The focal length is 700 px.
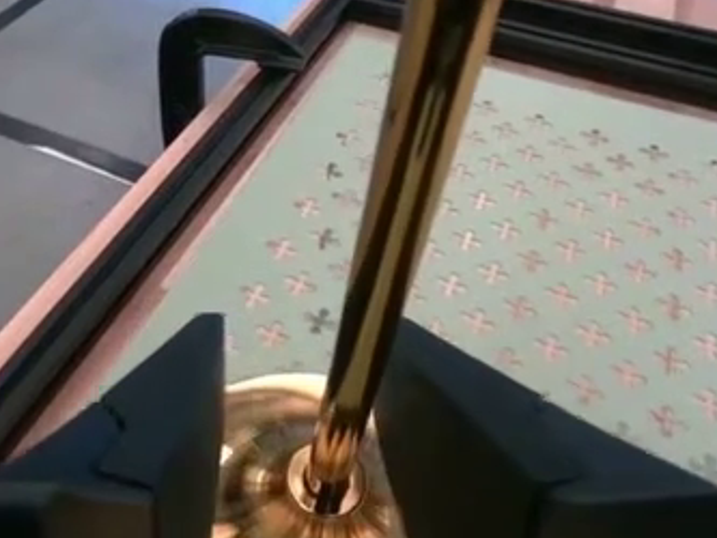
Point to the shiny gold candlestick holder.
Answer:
(405, 201)

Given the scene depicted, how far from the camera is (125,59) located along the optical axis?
213.5cm

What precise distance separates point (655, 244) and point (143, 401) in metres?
0.153

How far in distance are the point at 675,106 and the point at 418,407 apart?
0.485 m

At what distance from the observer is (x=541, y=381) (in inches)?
6.55

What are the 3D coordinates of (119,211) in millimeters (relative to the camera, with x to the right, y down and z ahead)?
(-134, -32, 375)

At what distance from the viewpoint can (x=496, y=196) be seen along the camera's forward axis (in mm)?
197

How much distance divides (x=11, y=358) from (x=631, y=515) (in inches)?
12.36

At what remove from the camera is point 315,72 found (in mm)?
504

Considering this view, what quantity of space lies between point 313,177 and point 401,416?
0.412ft

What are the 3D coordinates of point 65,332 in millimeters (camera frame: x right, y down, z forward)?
(-143, 32, 325)

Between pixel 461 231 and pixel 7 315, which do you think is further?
pixel 7 315

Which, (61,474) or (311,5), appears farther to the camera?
(311,5)

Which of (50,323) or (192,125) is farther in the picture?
(192,125)

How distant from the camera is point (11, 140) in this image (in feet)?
5.999

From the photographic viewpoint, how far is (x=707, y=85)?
0.511 m

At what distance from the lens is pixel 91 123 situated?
6.250ft

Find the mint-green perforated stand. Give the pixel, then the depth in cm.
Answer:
(664, 244), 19.0 cm

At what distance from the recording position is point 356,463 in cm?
11.4
